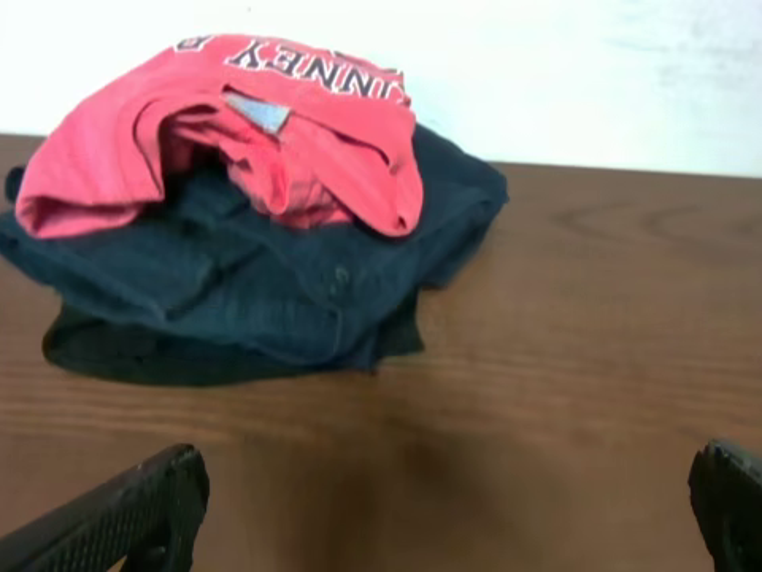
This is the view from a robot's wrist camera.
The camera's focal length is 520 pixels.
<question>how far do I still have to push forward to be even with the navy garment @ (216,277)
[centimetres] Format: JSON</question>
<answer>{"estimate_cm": 20}</answer>
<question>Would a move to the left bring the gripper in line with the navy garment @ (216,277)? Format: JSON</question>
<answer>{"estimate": true}</answer>
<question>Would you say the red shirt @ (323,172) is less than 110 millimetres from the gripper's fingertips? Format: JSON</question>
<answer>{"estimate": false}</answer>
